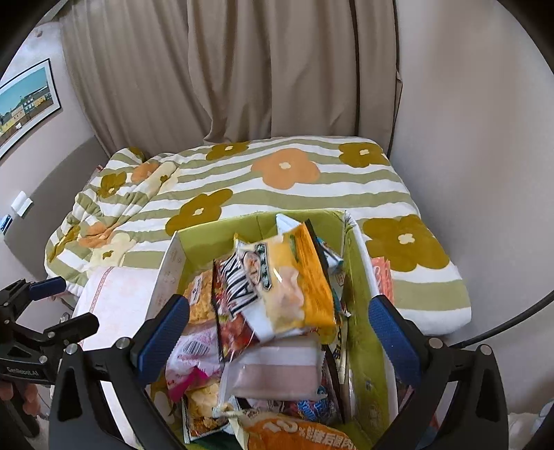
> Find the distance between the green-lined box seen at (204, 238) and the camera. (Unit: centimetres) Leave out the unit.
28.7
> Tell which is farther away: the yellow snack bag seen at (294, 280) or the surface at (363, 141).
surface at (363, 141)
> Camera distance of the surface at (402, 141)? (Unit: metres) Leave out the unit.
0.945
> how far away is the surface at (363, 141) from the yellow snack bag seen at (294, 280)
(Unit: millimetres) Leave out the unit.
1074
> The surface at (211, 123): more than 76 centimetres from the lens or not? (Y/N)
Y.
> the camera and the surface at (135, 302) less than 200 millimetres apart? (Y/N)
N.
